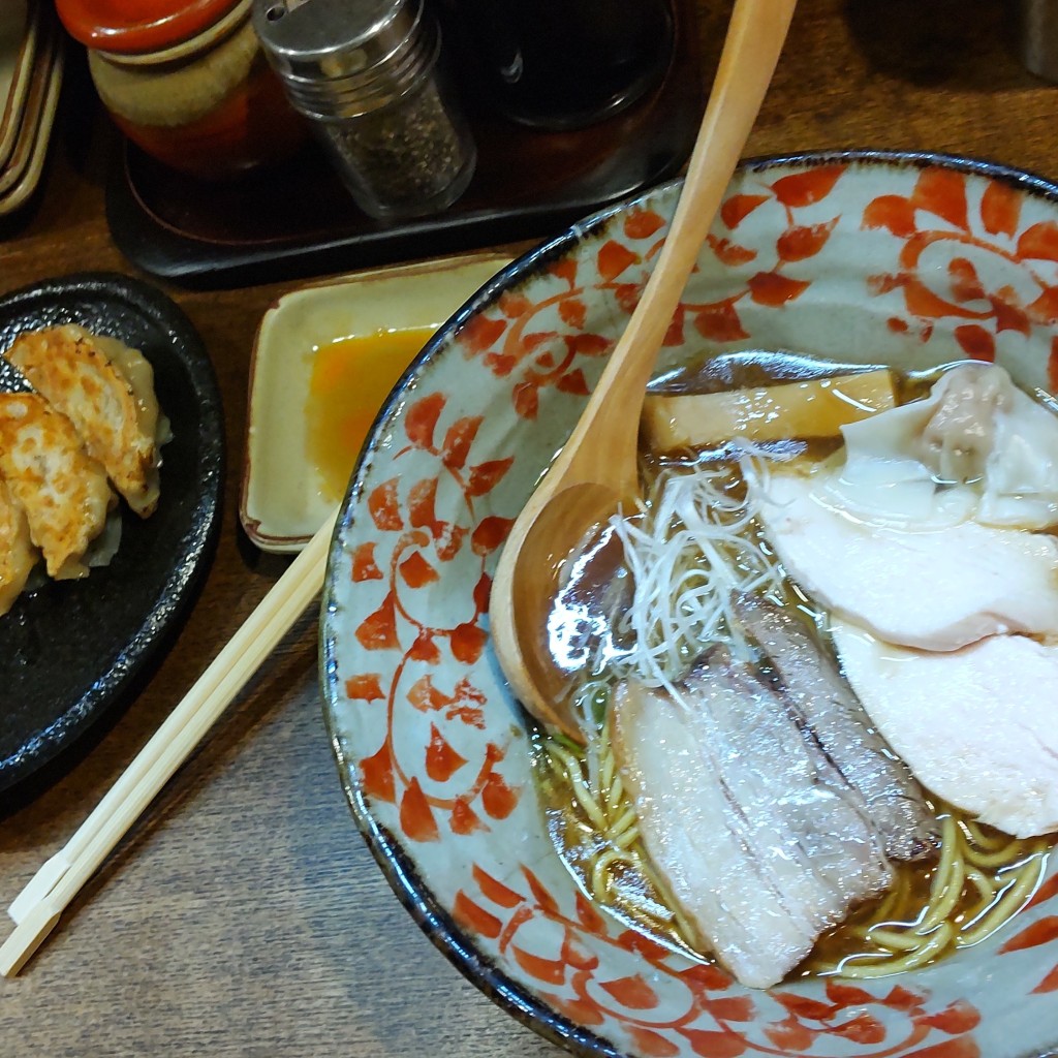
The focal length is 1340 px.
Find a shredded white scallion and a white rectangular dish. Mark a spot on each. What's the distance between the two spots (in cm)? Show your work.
Shredded white scallion: at (689, 570), depth: about 39.7 cm
White rectangular dish: at (290, 373), depth: about 46.6 cm
Offset in the image plane: about 14.7 cm
Depth offset = 46.6 - 39.7 = 6.9 cm
Distance = sqrt(offset in the image plane^2 + depth offset^2) = sqrt(14.7^2 + 6.9^2) = 16.2 cm
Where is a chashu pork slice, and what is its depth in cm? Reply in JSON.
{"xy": [742, 818], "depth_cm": 36.1}
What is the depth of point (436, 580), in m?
0.37
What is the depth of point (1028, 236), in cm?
35.0
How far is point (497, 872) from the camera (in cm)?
34.2
